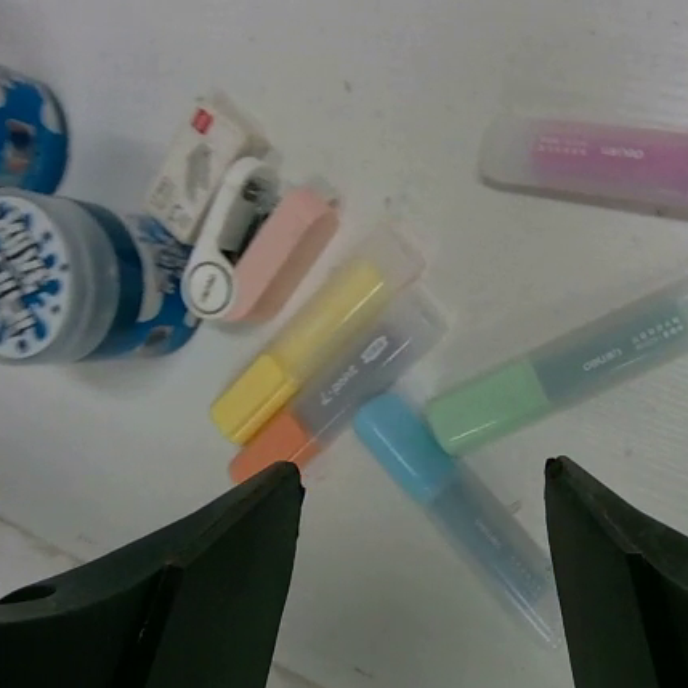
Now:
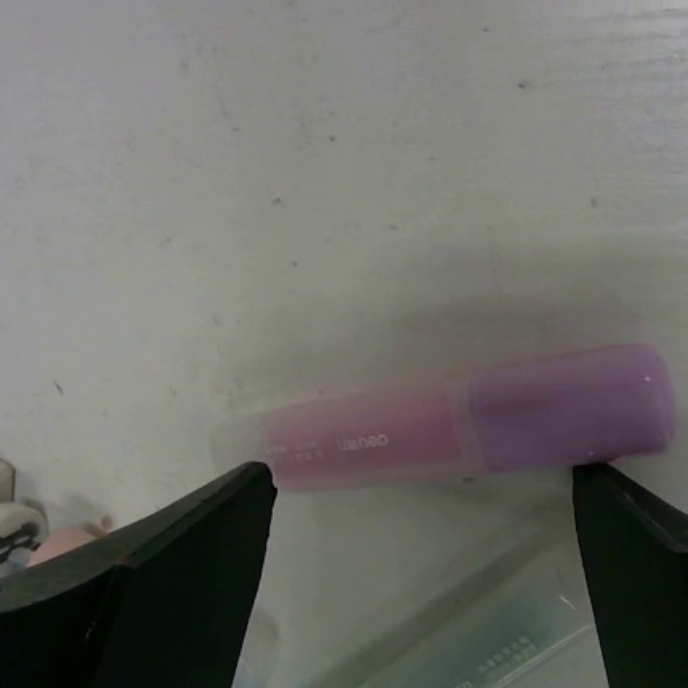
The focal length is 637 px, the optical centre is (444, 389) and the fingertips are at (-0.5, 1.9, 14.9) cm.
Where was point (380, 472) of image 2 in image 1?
[619, 182]
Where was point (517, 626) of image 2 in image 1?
[674, 309]
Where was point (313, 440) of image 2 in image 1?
[583, 140]
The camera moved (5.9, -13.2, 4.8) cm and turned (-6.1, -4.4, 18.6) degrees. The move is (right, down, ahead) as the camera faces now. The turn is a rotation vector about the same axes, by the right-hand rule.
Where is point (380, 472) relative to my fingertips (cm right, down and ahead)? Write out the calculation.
Match in image 1: (619, 182)
Lens distortion: small
With the camera's turn undone = (619, 182) rotated by (6.1, 4.4, -18.6) degrees = (589, 43)
Shift in y = 43 - 472 = -429 px
Pixels from centre = 43 - 389 = -346 px
Depth = (focal length · move down - pixels from centre · move ahead) / shift = (637 · (-13.2) - (-346) · 4.8) / (-429) = (-8408.4 - (-1660.8)) / (-429) = -6747.6 / (-429) = 15.7 cm
Right of the camera = (x - centre x) · depth / focal length = (380 - 444) · 15.7 / 637 = -1.6 cm
Down from the camera = (y - centre y) · depth / focal length = (472 - 389) · 15.7 / 637 = 2.0 cm
From the fingertips = (right, down, depth) - fingertips = (-1.6, 2.0, 15.7) - (-0.5, 1.9, 14.9) = (-1.1, 0.1, 0.8) cm
Between the fingers? yes
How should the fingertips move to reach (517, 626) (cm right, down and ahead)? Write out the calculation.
Match in image 1: (674, 309)
Lens distortion: small
With the camera's turn undone = (674, 309) rotated by (6.1, 4.4, -18.6) degrees = (685, 155)
Shift in y = 155 - 626 = -471 px
Pixels from centre = 155 - 389 = -234 px
Depth = (focal length · move down - pixels from centre · move ahead) / shift = (637 · (-13.2) - (-234) · 4.8) / (-471) = (-8408.4 - (-1123.2)) / (-471) = -7285.2 / (-471) = 15.5 cm
Right of the camera = (x - centre x) · depth / focal length = (517 - 444) · 15.5 / 637 = 1.8 cm
Down from the camera = (y - centre y) · depth / focal length = (626 - 389) · 15.5 / 637 = 5.8 cm
From the fingertips = (right, down, depth) - fingertips = (1.8, 5.8, 15.5) - (-0.5, 1.9, 14.9) = (2.3, 3.9, 0.6) cm
Between the fingers? no
